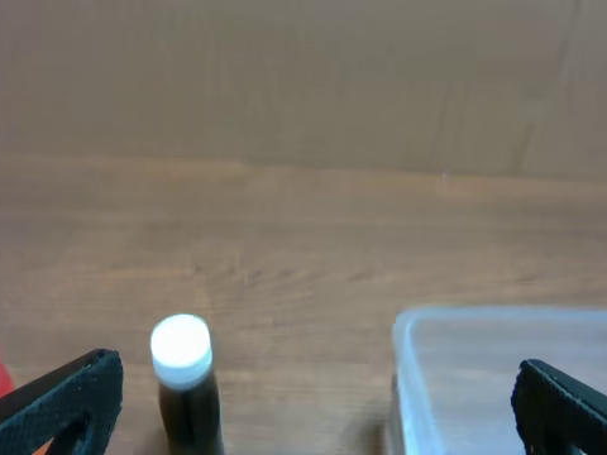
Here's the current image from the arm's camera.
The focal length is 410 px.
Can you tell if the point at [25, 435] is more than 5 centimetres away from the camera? Yep
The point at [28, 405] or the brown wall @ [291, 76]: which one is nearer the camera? The point at [28, 405]
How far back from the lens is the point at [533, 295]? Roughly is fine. 42 centimetres
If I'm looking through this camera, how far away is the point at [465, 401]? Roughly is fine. 31 centimetres
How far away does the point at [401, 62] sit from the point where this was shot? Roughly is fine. 56 centimetres
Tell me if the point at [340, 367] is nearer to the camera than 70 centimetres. Yep
